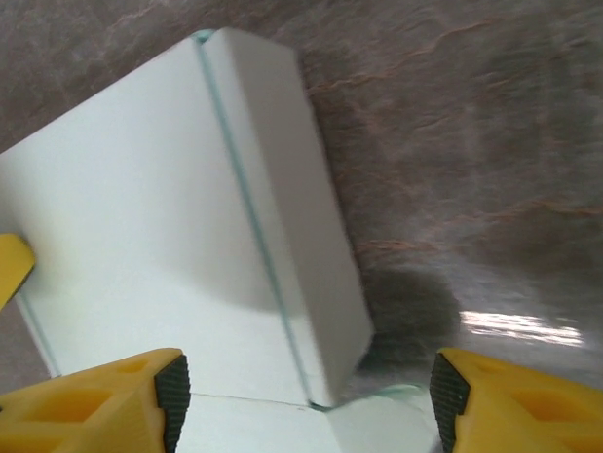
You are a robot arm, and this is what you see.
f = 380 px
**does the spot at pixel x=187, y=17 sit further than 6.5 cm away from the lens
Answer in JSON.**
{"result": true}

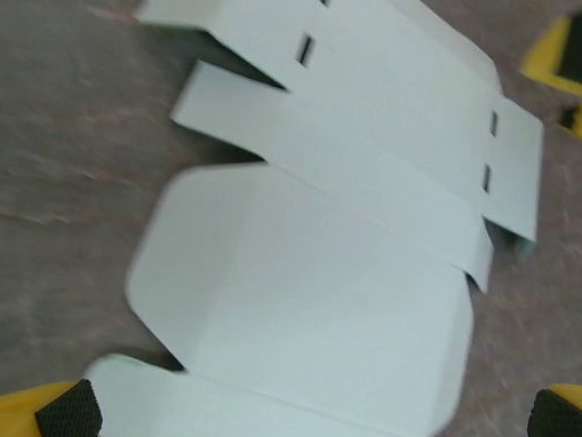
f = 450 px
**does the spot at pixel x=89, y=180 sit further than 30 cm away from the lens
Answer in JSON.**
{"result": false}

